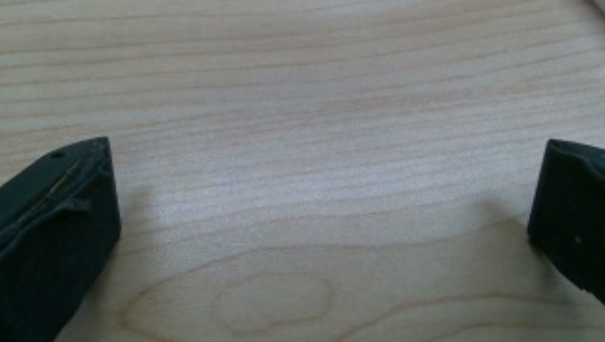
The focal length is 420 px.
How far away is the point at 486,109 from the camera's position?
11.0 cm

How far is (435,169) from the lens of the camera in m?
0.103

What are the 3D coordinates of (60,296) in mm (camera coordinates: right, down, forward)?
(-39, 20, 67)

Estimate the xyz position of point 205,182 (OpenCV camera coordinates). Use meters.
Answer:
(-0.023, 0.003, 0.100)

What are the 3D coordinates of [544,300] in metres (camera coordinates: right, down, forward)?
(0.051, 0.027, 0.093)

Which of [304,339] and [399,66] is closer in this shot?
[304,339]

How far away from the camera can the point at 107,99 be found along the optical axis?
10.7 cm

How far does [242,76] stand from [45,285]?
0.068m

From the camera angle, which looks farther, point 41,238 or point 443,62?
point 443,62

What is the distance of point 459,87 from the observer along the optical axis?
112 millimetres

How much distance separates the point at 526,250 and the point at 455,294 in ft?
0.065

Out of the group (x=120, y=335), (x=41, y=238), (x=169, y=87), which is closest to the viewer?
(x=41, y=238)

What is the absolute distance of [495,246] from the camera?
0.318 feet

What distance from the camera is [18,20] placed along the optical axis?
0.115 m

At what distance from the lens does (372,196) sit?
0.328 ft

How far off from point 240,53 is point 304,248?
56 millimetres

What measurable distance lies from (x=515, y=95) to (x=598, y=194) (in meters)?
0.051

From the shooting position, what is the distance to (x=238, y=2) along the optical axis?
12.0 cm

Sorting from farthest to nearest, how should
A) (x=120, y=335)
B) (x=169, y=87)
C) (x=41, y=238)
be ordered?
(x=169, y=87), (x=120, y=335), (x=41, y=238)

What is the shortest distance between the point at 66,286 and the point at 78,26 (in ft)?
0.265

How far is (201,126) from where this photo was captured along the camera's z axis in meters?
0.105

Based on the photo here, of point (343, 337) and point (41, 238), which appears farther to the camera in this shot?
point (343, 337)

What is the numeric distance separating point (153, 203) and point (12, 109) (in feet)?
0.158
